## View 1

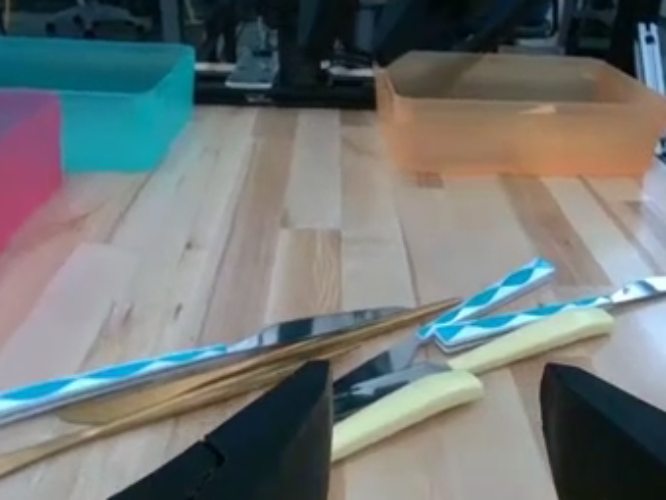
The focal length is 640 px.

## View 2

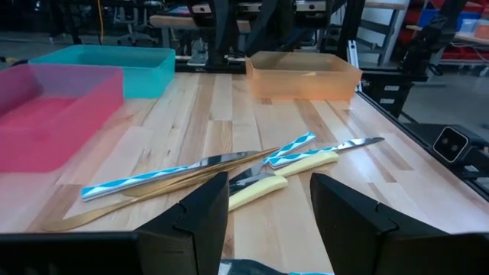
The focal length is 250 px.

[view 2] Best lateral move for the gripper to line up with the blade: right.
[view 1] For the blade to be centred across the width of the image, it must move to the left.
